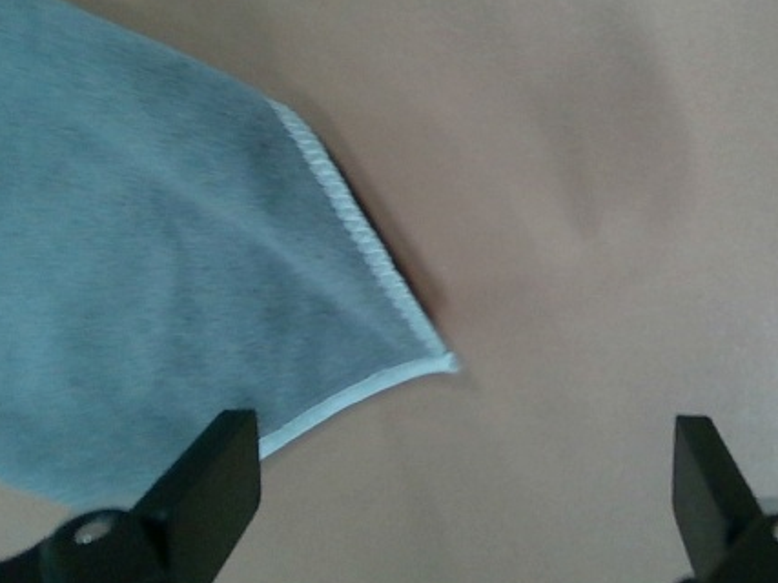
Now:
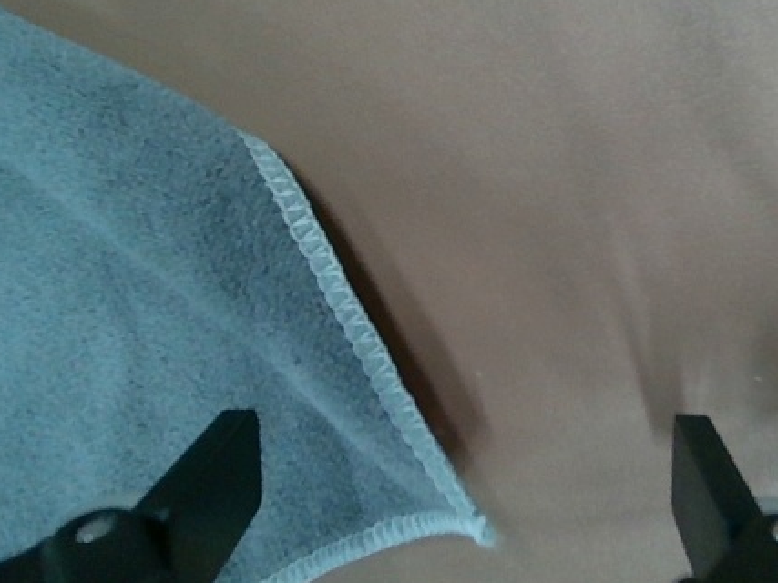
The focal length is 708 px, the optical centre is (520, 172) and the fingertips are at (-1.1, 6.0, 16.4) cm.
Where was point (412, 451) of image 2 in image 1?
[401, 313]
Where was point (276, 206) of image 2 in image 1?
[299, 150]
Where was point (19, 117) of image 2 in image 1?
[102, 88]
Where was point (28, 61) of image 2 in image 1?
[104, 46]
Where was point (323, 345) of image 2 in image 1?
[337, 245]
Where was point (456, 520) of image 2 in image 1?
[432, 361]
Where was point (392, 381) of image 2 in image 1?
[387, 267]
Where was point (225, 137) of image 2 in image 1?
[258, 102]
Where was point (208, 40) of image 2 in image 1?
[239, 30]
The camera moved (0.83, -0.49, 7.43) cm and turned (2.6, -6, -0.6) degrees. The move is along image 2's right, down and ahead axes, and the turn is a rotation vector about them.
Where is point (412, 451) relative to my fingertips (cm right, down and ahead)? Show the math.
Same point in image 1: (401, 313)
Lens distortion: small
Without the rotation = (401, 313) rotated by (-2.6, 6, 0.6) degrees = (474, 344)
Parallax in y = 344 − 451 = -107 px
Pixels from centre = 344 − 172 = 172 px
Depth = (focal length × move down − pixels from centre × move ahead) ÷ parallax = (708 × (-0.49) − 172 × 7.43) ÷ (-107) = (-346.92 − 1277.96) ÷ (-107) = -1624.88 ÷ (-107) = 15.2 cm
Right of the camera = (x − centre x) × depth ÷ focal length = (412 − 520) × 15.2 ÷ 708 = -2.3 cm
Down from the camera = (y − centre y) × depth ÷ focal length = (451 − 172) × 15.2 ÷ 708 = 6.0 cm
Offset = (right, down, depth) − fingertips = (-2.3, 6.0, 15.2) − (-1.1, 6.0, 16.4) = (-1.2, 0.0, -1.2) cm
Between the fingers? yes
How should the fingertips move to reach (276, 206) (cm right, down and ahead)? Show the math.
Same point in image 1: (299, 150)
Lens distortion: small
Without the rotation = (299, 150) rotated by (-2.6, 6, 0.6) degrees = (378, 180)
Parallax in x = 378 − 276 = 102 px
Pixels from centre = 378 − 520 = -142 px
Depth = (focal length × move right − pixels from centre × move ahead) ÷ parallax = (708 × 0.83 − (-142) × 7.43) ÷ 102 = (587.64 − (-1055.06)) ÷ 102 = 1642.7 ÷ 102 = 16.1 cm
Right of the camera = (x − centre x) × depth ÷ focal length = (276 − 520) × 16.1 ÷ 708 = -5.5 cm
Down from the camera = (y − centre y) × depth ÷ focal length = (206 − 172) × 16.1 ÷ 708 = 0.8 cm
Offset = (right, down, depth) − fingertips = (-5.5, 0.8, 16.1) − (-1.1, 6.0, 16.4) = (-4.4, -5.2, -0.3) cm
Between the fingers? no
